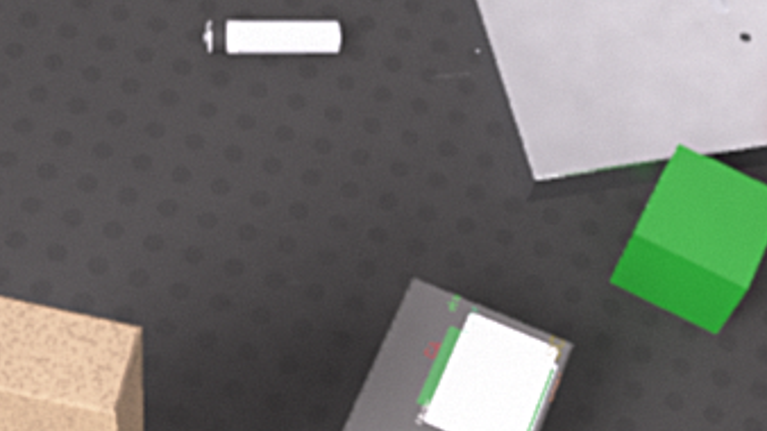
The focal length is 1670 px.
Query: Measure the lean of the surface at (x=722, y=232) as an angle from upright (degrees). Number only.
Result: 90
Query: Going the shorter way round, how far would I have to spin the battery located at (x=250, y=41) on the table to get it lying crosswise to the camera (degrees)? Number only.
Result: 5
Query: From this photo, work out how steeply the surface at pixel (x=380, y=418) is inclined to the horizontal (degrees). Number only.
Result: 0
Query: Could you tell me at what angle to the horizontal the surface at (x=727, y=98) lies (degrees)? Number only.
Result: 0
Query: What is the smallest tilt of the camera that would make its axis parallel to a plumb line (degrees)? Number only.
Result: 30
